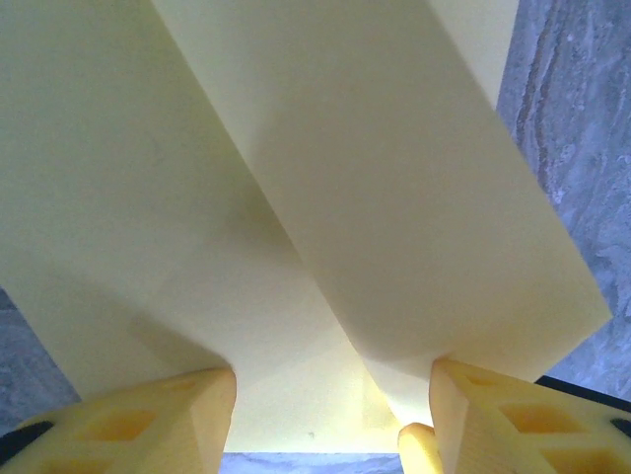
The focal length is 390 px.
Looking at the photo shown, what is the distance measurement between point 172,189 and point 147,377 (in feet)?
0.137

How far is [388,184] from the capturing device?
3.08 inches

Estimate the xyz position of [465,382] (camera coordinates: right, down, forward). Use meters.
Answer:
(0.029, 0.029, 0.076)

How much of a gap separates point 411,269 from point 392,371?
0.111ft

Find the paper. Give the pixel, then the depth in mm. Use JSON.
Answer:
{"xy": [296, 197], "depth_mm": 73}

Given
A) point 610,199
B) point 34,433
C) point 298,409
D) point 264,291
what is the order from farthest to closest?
point 610,199
point 298,409
point 264,291
point 34,433

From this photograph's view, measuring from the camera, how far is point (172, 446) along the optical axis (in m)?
0.063

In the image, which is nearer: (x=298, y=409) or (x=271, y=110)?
(x=271, y=110)

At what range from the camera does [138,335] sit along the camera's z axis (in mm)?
73

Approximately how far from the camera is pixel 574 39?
0.089 m

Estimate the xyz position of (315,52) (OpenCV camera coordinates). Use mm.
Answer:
(-1, -29, 61)

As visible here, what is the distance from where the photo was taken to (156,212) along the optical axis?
2.49 inches

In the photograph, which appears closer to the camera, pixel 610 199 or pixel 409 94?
pixel 409 94

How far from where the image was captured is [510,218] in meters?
0.093

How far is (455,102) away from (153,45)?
56mm

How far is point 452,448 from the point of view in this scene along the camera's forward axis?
0.258 feet

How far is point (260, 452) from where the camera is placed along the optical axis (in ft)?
0.372

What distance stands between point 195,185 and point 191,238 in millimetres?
10
